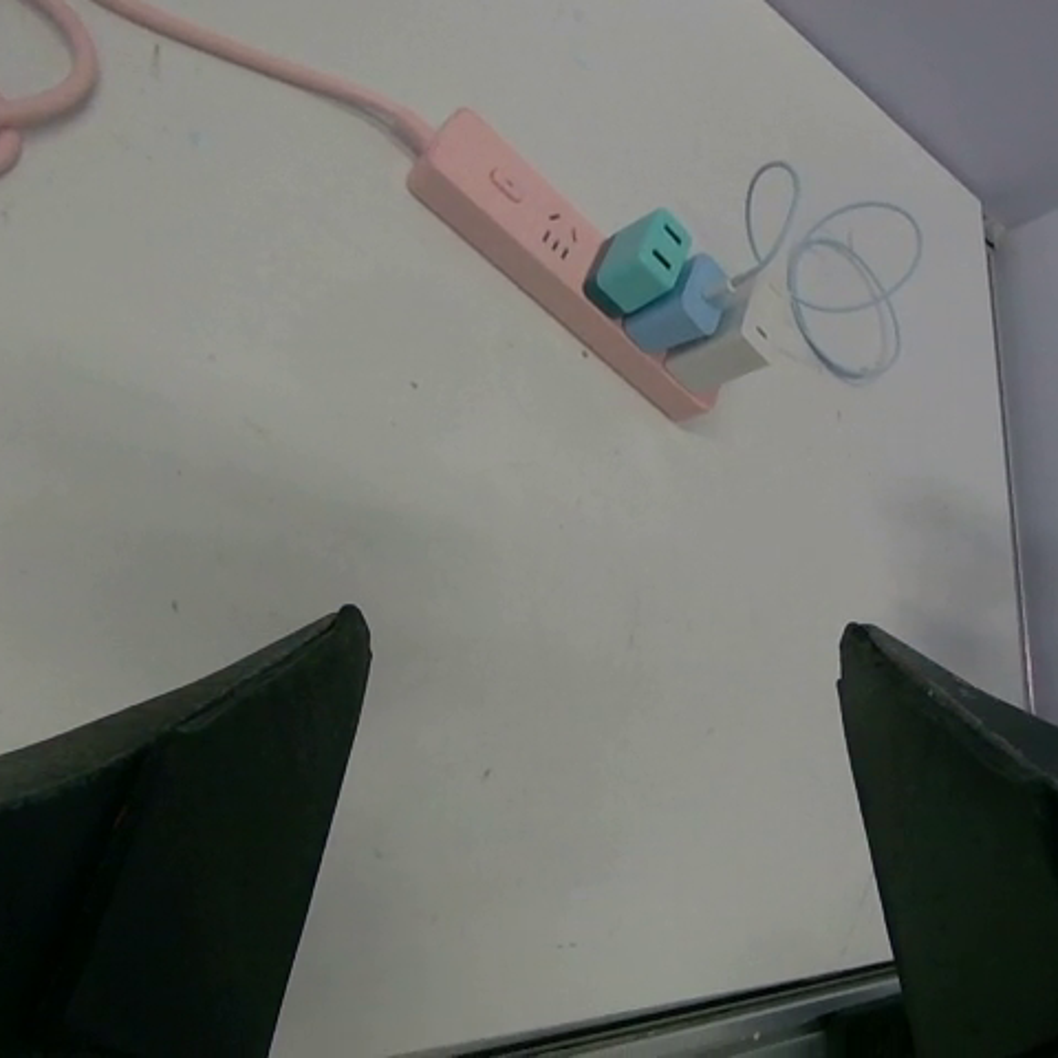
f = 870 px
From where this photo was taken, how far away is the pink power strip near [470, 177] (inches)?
15.9 inches
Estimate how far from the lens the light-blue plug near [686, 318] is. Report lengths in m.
0.432 meters
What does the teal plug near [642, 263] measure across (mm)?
59 millimeters
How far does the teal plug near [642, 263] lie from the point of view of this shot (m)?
0.410 meters
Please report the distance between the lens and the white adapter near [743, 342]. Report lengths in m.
0.436 meters
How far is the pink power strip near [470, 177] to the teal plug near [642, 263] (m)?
0.090 meters
